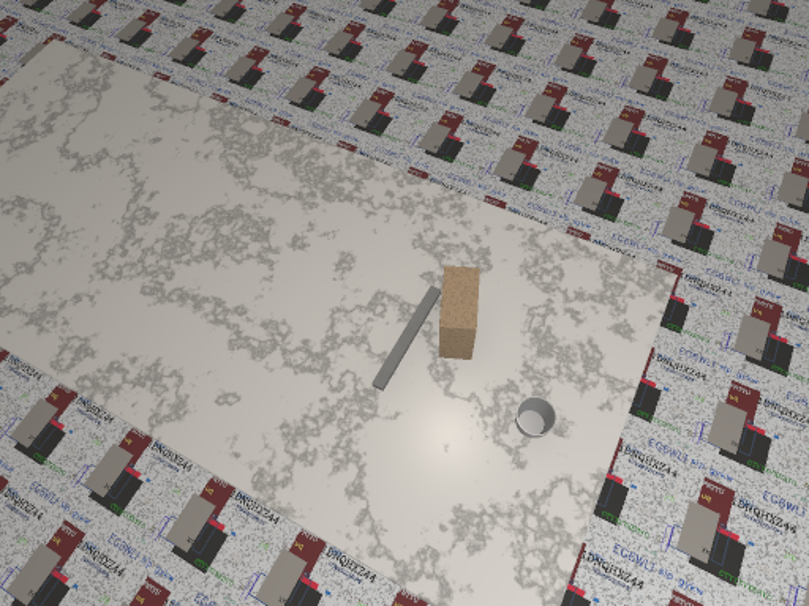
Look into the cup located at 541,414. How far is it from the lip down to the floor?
roughly 51 millimetres
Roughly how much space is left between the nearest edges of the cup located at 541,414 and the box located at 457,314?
roughly 110 millimetres
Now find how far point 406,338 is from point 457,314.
roughly 149 millimetres
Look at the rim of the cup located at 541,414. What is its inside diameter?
roughly 56 millimetres
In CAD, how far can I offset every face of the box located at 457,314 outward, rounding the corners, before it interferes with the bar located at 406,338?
roughly 13 millimetres
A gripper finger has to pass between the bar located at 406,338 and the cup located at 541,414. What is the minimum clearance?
roughly 208 millimetres
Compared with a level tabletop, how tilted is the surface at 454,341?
roughly 90°
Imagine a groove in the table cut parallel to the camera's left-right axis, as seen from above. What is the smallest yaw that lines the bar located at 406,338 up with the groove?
roughly 60°
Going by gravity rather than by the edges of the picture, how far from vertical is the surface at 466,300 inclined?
roughly 90°
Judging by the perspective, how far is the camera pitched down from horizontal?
roughly 64°
